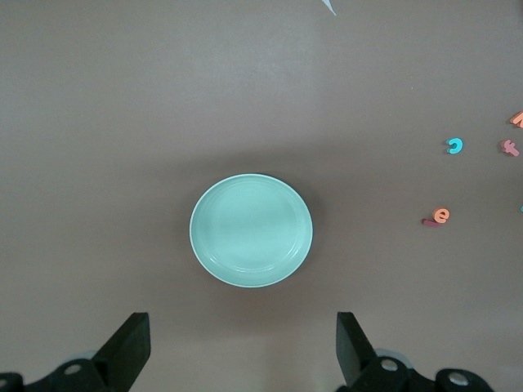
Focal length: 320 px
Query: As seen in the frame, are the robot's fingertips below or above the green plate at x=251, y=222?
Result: The robot's fingertips appear below the green plate at x=251, y=222 in the frame.
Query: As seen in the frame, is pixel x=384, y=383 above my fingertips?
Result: No.
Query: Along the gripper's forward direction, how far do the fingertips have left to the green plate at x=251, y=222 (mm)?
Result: It's 361 millimetres.
